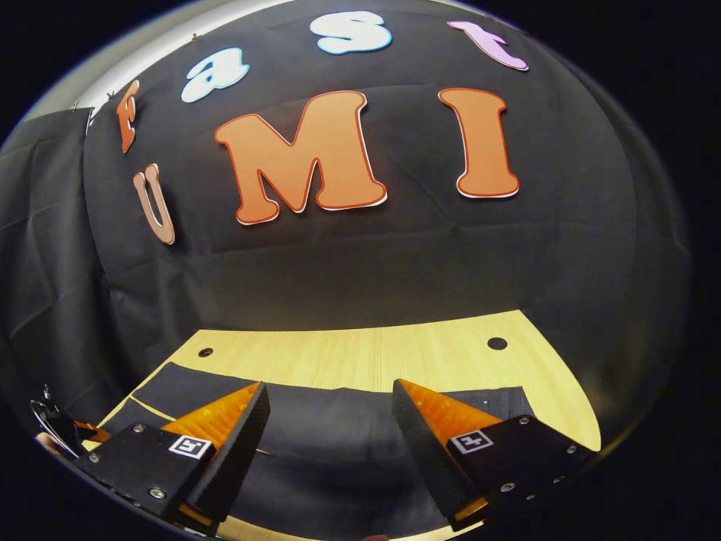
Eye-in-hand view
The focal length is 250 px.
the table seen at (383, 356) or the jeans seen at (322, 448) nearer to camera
The jeans
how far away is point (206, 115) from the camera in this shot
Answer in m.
0.425 m
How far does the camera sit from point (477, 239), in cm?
55.8 cm
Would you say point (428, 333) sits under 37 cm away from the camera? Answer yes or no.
No
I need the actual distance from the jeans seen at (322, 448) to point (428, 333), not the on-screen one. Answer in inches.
17.4 in
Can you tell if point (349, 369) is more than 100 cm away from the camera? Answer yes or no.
No
